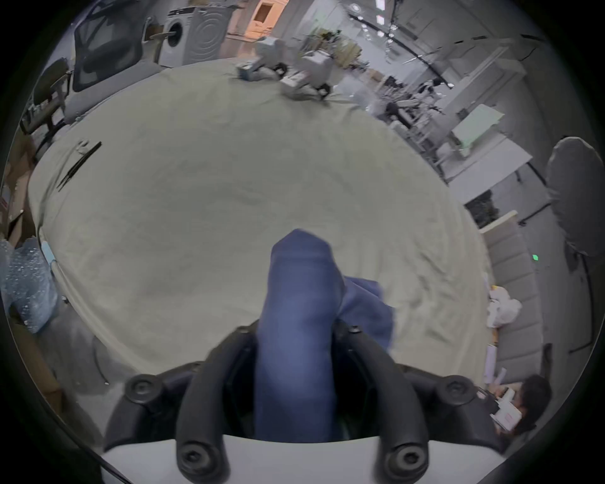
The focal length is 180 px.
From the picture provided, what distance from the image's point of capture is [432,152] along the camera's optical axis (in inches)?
134.80

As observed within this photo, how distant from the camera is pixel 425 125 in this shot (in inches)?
121.88

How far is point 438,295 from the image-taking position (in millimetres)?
339

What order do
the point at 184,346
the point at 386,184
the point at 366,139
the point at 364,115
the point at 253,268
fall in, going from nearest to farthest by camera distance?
the point at 184,346, the point at 253,268, the point at 386,184, the point at 366,139, the point at 364,115

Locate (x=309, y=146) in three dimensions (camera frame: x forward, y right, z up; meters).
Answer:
(0.342, 0.014, 0.202)

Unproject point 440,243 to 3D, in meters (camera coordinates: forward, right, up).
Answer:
(0.445, 0.425, -0.004)

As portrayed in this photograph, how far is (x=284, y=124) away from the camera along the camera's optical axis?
34.4 cm

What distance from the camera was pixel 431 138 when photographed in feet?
11.50

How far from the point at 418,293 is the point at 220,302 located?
35.0 centimetres

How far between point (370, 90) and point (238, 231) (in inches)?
239.47

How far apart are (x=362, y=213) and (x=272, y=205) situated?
16.9 cm

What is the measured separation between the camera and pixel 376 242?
0.991 feet

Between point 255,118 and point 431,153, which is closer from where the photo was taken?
point 255,118

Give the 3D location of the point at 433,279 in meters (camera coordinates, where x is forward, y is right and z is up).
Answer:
(0.349, 0.312, -0.089)

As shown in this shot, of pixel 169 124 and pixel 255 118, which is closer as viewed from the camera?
pixel 169 124

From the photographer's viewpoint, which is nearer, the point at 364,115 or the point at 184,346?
the point at 184,346

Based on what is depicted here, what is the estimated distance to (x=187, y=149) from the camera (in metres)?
0.22

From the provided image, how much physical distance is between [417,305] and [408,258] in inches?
3.88

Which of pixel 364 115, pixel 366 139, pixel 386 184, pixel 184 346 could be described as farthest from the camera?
pixel 364 115

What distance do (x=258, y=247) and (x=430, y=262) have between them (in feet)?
1.33

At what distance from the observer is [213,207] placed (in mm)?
207

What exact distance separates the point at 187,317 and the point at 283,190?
0.700 ft

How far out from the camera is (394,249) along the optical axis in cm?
31.8
